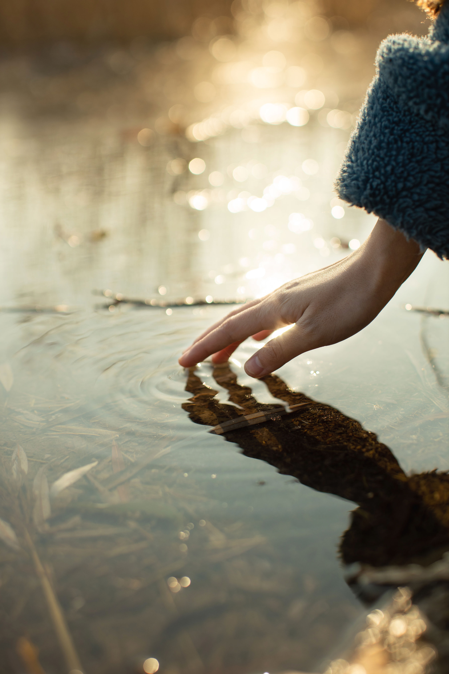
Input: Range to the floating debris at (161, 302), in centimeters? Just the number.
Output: 75.6
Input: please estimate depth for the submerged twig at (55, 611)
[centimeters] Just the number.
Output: 41.6
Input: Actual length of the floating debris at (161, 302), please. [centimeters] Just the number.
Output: 16.7
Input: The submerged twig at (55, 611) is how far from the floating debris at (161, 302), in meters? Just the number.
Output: 0.397
